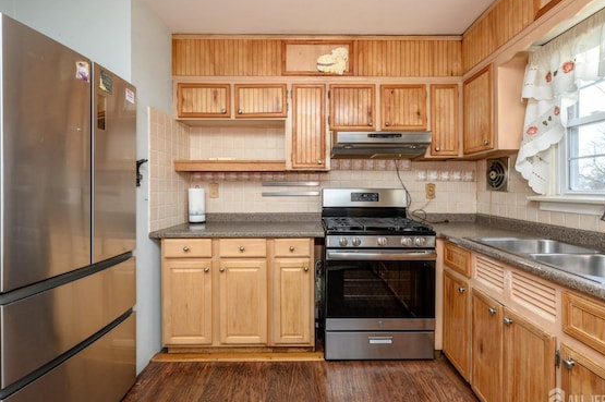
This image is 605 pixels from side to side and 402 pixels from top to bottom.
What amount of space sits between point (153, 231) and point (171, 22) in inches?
62.9

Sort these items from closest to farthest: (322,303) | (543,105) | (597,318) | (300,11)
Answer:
(597,318), (543,105), (300,11), (322,303)

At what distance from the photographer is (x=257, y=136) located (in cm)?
281

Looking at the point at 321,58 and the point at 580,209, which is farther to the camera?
the point at 321,58

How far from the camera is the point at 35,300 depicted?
4.15 ft

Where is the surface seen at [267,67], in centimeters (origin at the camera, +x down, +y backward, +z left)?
(-112, -248, 28)

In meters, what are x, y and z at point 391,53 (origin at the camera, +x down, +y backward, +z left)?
(-1.24, -2.46, -0.75)

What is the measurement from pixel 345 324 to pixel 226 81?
2.11 metres

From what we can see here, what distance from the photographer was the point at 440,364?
2.12 m

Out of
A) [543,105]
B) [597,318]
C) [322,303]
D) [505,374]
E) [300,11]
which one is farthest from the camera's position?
[322,303]

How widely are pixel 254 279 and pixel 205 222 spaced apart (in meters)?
0.81

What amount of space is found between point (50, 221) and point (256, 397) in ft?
4.72

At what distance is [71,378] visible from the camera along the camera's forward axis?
1445 millimetres

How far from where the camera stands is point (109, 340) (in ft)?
5.58

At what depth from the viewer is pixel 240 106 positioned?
2499mm

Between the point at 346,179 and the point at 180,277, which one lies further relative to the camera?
the point at 346,179

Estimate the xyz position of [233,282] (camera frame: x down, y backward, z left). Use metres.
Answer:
(0.59, -2.24, 0.49)

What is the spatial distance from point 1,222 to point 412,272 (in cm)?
218

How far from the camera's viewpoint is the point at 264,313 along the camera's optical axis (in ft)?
7.35

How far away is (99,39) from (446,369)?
10.3 feet

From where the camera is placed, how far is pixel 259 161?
2.56m

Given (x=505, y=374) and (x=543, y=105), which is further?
(x=543, y=105)

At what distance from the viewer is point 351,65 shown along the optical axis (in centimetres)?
246
